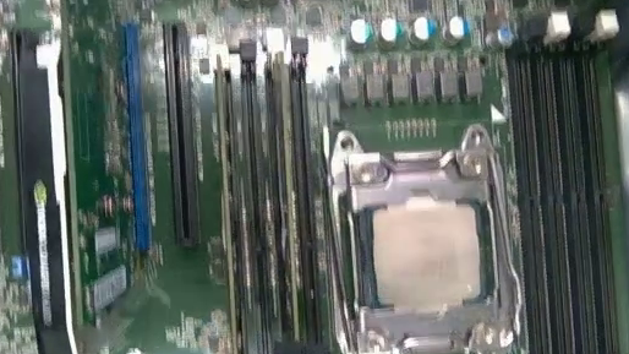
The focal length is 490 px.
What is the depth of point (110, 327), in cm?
16.1
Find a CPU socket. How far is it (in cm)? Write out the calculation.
Pixel: (425, 281)
Endpoints: (334, 255), (511, 246)
Size in the image = √((511 − 334)² + (255 − 246)²) = 177 px
Real size ≈ 7.4 cm
Depth = focal length × real size ÷ size in the image = 490 × 7.4 ÷ 177 = 20.5 cm
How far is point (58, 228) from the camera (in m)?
0.129
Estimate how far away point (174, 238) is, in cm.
19.7
